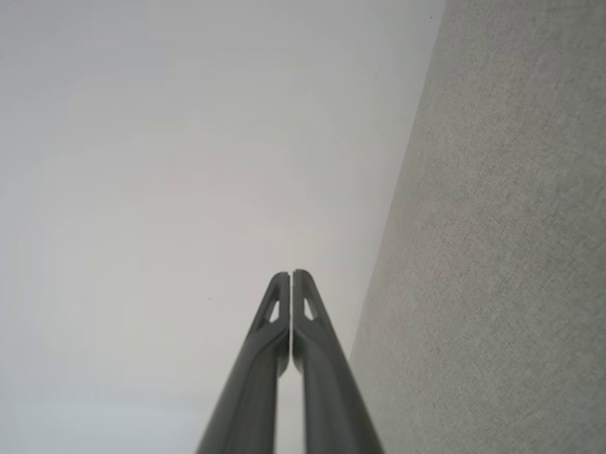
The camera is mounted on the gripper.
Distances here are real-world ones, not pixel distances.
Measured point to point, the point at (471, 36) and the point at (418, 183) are 14 cm apart.
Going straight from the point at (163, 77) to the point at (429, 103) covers 36 cm.
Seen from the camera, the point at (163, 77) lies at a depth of 43 cm.
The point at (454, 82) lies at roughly 27 cm from the camera.
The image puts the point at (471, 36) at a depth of 25 cm.
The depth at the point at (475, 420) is 22 cm.
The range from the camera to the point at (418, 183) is 34 cm.
